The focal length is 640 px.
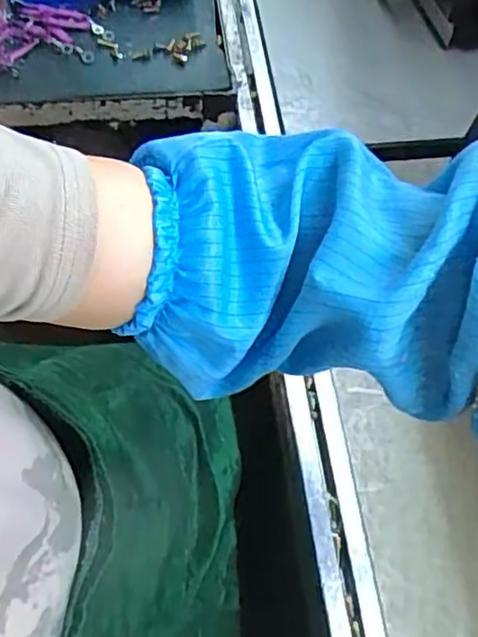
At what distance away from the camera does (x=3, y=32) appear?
2.045ft

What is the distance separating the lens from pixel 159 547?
0.53 meters

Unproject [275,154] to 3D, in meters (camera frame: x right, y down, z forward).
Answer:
(0.017, -0.076, 0.290)

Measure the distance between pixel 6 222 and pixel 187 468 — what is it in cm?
43.8

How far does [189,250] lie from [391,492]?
1.125 ft

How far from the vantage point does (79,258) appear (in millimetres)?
237

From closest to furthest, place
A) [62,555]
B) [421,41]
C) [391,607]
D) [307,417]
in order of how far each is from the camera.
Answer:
[62,555]
[391,607]
[307,417]
[421,41]

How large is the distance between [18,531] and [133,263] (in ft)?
0.37

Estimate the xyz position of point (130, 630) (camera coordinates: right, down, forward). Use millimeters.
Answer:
(-83, 233, 501)

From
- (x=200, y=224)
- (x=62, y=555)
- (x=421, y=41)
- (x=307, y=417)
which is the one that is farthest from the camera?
(x=421, y=41)

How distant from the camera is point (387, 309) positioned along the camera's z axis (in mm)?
226

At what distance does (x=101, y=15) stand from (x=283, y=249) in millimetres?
525

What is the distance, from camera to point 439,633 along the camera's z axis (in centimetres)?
48.3

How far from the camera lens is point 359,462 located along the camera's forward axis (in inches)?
20.69

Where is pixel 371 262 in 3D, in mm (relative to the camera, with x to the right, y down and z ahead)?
(49, -22, 240)

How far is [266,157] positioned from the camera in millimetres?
291

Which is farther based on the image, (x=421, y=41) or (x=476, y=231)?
(x=421, y=41)

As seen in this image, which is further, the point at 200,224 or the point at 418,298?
the point at 200,224

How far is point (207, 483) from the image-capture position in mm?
626

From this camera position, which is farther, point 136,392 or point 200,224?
point 136,392

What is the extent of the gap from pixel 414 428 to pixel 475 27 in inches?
18.42

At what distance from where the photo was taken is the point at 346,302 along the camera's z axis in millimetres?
231

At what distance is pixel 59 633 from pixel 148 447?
0.872 ft
